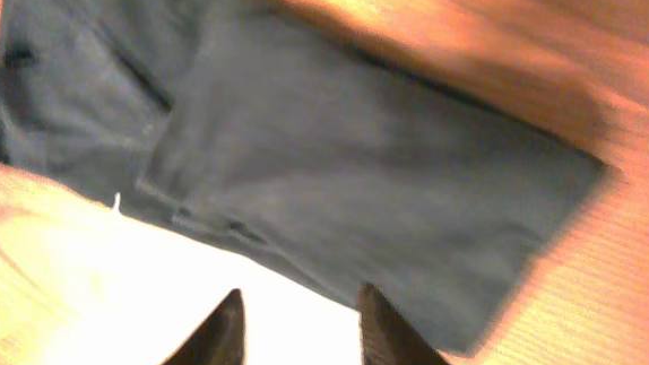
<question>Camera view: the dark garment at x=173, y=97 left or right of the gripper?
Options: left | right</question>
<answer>left</answer>
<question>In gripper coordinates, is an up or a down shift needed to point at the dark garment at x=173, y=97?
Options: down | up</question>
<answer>up</answer>
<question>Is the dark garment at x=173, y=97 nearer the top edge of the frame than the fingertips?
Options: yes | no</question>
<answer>yes</answer>
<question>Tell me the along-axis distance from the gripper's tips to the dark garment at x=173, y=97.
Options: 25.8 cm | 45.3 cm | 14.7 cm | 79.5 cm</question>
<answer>14.7 cm</answer>
